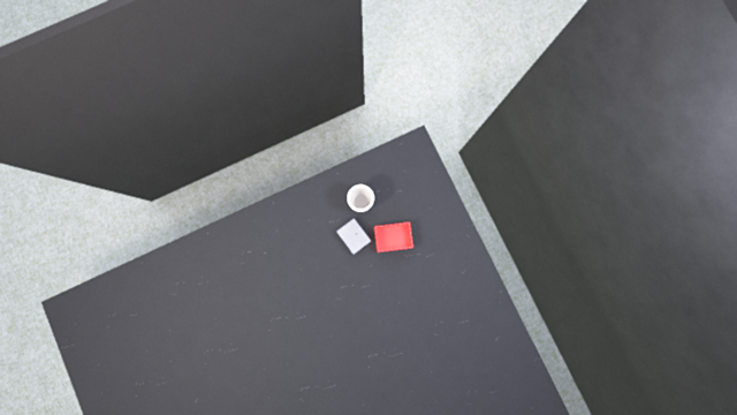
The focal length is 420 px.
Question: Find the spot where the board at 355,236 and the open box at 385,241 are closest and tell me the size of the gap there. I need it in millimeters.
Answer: 12 mm

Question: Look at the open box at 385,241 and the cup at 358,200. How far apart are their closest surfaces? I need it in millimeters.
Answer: 39 mm

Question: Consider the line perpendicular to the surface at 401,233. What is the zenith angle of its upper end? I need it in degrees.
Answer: 0°

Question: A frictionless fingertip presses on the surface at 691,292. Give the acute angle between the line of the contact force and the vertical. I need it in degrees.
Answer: 90°

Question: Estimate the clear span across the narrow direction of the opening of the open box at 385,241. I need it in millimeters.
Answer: 49 mm

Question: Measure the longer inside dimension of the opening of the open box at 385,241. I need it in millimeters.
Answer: 70 mm

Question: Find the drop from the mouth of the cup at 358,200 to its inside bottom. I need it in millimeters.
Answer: 54 mm

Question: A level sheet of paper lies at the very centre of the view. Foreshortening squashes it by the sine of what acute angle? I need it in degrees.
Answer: 83°

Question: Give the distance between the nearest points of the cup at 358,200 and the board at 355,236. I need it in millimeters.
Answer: 18 mm

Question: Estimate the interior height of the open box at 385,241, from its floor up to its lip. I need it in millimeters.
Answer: 23 mm

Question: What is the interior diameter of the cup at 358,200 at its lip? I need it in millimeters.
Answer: 47 mm

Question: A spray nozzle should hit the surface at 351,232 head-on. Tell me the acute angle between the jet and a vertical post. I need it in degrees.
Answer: 1°

